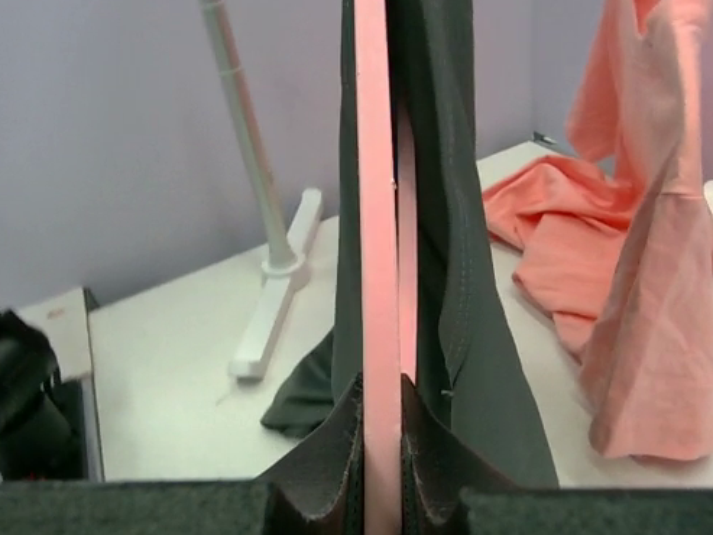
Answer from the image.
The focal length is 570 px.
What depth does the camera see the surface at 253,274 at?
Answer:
Roughly 29.3 inches
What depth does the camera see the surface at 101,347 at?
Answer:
Roughly 26.5 inches
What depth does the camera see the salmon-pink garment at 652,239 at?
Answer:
Roughly 12.5 inches
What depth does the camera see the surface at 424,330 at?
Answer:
Roughly 8.7 inches
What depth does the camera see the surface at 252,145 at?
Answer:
Roughly 23.9 inches
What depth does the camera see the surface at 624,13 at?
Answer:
Roughly 19.2 inches
